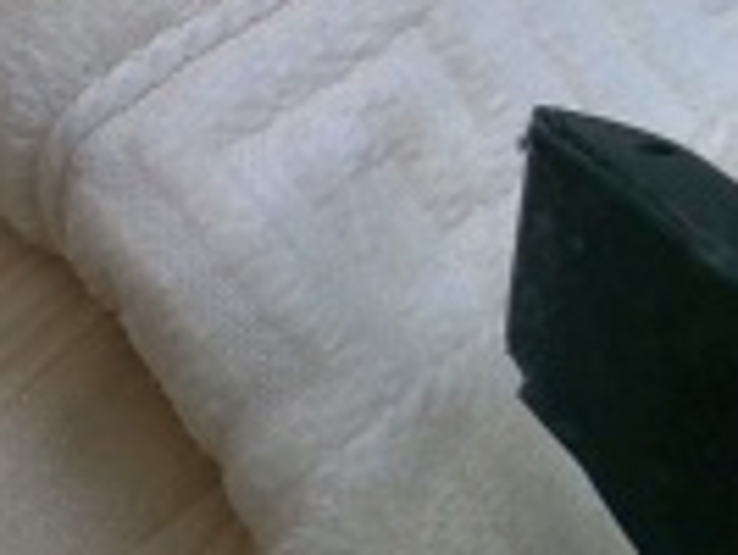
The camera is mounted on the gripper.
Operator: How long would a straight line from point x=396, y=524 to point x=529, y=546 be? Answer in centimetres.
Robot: Looks like 2.0 centimetres.
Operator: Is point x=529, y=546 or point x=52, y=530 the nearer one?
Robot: Point x=529, y=546, by the look of it.
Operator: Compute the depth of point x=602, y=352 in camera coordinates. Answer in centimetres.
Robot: I'd say 9.6 centimetres.
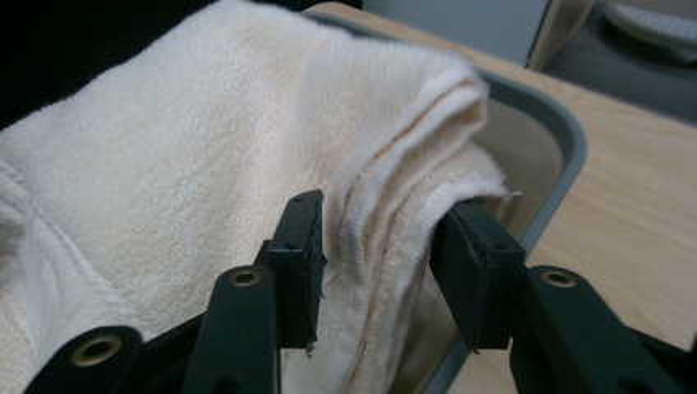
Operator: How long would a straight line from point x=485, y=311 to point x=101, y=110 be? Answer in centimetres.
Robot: Looks like 19.2 centimetres.
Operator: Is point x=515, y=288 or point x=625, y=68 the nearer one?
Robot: Point x=515, y=288, by the look of it.
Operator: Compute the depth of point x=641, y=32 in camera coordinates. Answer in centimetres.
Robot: I'd say 131.7 centimetres.
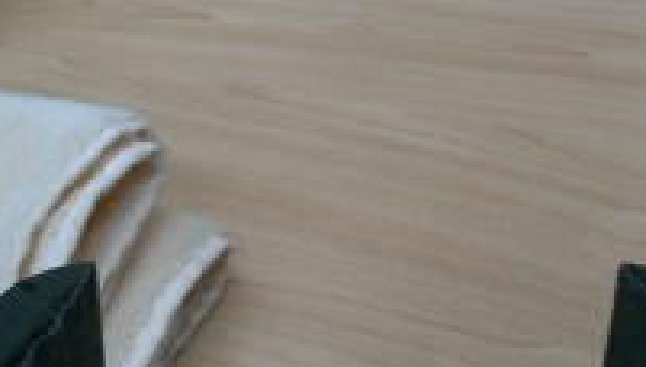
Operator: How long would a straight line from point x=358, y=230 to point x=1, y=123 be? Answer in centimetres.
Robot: Looks like 11.6 centimetres.
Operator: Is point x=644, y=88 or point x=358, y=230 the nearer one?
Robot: Point x=358, y=230, by the look of it.
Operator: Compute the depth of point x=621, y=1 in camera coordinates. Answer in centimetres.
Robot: I'd say 33.0 centimetres.
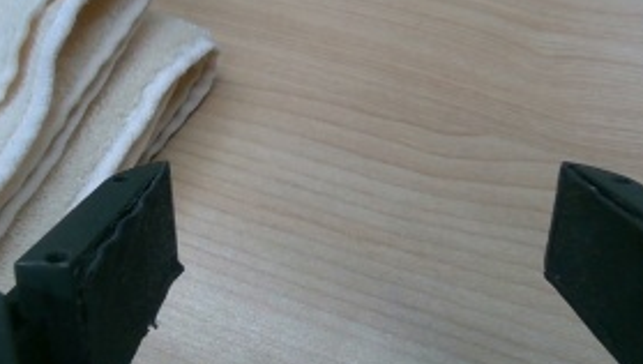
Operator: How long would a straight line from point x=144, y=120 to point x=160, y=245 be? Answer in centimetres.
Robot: Looks like 7.4 centimetres.
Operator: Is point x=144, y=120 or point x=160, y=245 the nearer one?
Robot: Point x=160, y=245, by the look of it.
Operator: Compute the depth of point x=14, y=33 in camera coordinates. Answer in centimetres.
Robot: I'd say 14.1 centimetres.
